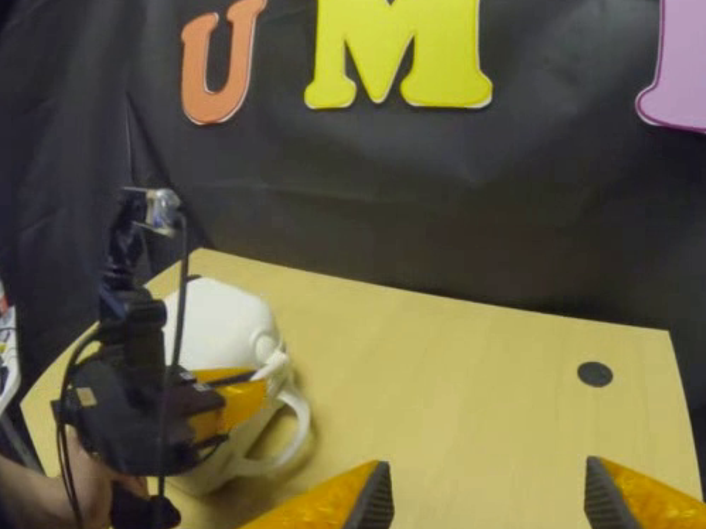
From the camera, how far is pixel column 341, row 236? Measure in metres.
0.887
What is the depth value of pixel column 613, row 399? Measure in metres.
0.495
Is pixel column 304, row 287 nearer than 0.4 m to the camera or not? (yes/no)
No
